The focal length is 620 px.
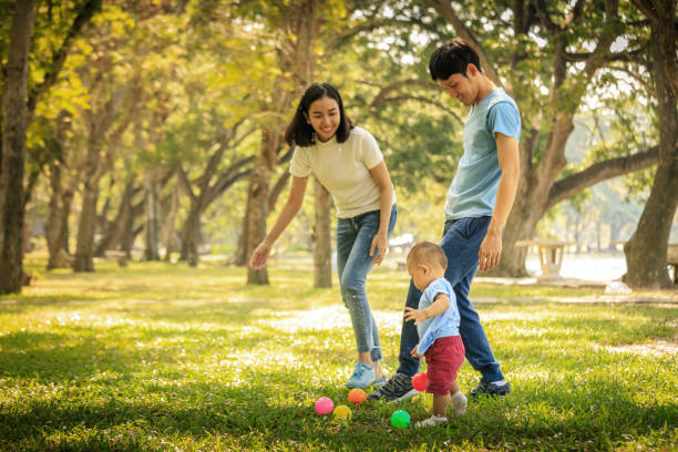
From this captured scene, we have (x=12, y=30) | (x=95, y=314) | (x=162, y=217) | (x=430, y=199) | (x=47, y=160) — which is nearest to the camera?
(x=95, y=314)

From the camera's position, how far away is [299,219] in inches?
2825

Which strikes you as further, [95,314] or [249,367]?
[95,314]

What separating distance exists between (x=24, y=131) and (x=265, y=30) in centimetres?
726

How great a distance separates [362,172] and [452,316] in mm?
1516

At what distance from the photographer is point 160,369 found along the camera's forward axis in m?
5.75

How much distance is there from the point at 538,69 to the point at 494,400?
13.4m

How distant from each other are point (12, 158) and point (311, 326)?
8.31 m

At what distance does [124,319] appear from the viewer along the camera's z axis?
33.1ft

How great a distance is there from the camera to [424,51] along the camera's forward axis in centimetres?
1994

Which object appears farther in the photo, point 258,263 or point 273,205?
point 273,205

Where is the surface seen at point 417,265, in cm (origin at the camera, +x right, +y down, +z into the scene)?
(49, 24, 387)

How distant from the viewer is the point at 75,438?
11.8 feet

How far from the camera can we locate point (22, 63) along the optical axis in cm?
1310

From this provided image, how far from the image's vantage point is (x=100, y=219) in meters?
47.7

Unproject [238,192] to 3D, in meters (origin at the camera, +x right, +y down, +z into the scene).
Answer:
(-8.64, -2.91, 53.62)

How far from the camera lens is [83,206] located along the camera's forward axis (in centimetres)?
2541

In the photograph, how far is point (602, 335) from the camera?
7289 millimetres

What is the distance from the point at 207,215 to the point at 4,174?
5357 cm

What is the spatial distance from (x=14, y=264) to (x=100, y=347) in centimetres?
760

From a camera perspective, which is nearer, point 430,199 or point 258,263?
point 258,263

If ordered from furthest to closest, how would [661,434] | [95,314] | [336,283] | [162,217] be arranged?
[162,217]
[336,283]
[95,314]
[661,434]

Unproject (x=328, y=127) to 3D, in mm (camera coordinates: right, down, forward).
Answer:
(-79, -739, 4695)
